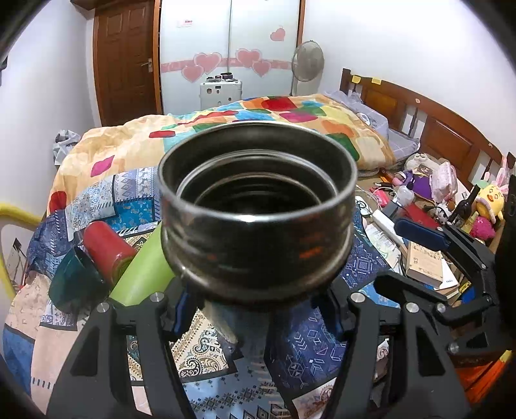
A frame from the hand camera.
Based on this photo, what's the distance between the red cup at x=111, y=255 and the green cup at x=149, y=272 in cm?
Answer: approximately 6.9 centimeters
